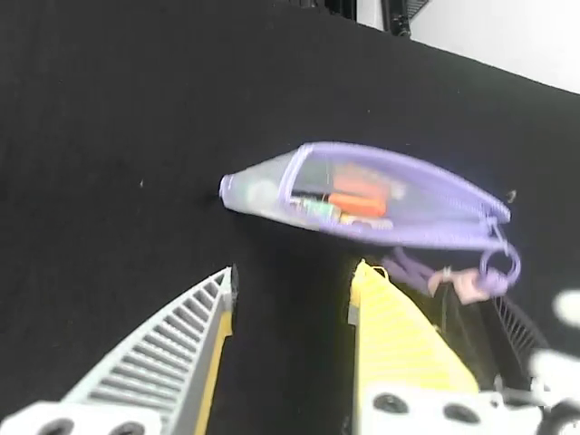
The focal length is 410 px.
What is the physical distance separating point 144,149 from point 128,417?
0.312 metres

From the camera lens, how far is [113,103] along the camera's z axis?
0.359 m

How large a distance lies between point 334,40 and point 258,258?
10.06 inches

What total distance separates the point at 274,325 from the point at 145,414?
287 millimetres

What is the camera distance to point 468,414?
0.073 meters

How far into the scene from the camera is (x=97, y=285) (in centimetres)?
31.8

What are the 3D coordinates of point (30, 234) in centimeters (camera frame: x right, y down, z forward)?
(-18.9, 1.7, 31.4)

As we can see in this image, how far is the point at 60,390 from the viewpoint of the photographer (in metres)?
0.294

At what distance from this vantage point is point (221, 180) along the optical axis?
36.9cm

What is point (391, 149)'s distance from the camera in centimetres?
43.2

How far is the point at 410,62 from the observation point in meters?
0.471

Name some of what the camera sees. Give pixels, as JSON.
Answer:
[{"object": "stationery", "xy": [355, 199]}]

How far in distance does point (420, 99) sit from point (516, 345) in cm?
30.9

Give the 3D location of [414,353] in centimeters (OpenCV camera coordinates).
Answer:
(3.0, 3.2, 9.2)

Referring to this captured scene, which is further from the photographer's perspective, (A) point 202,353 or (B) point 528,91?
(B) point 528,91

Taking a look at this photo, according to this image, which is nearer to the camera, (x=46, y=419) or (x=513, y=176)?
(x=46, y=419)

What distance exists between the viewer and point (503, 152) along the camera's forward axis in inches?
18.73

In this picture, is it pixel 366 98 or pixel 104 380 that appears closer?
pixel 104 380
